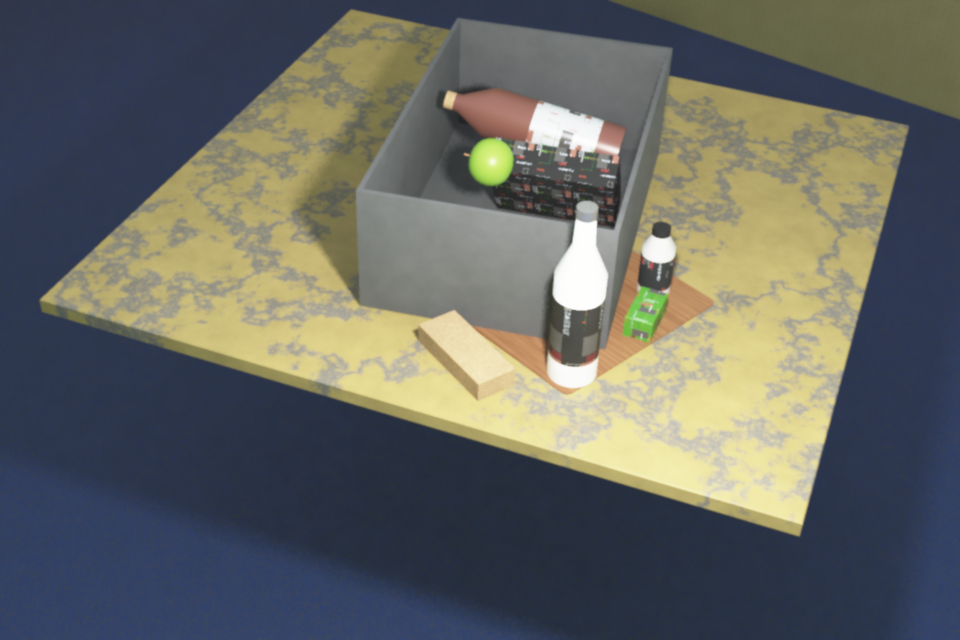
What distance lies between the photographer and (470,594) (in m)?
2.716

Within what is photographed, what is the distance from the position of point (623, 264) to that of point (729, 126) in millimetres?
621

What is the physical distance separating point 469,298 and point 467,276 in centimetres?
4.2

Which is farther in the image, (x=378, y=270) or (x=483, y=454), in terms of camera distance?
(x=483, y=454)

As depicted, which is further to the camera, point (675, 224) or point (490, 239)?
point (675, 224)

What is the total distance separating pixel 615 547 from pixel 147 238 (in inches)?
47.94

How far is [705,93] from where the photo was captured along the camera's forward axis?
8.798 feet

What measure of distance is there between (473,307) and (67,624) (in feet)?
3.874

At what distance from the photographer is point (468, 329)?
2017 mm

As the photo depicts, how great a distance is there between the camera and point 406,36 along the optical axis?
283.8cm

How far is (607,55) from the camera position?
238.6 cm

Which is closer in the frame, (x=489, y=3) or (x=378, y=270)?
(x=378, y=270)

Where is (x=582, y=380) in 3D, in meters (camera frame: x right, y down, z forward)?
(0.154, 0.091, 1.964)

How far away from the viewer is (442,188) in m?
2.373

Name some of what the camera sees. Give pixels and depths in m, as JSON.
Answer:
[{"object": "box", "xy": [560, 182], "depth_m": 2.168}]

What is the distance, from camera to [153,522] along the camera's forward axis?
111.95 inches

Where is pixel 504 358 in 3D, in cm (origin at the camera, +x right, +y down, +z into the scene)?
(3.7, 5.8, 196.7)

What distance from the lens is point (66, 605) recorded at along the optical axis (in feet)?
8.741
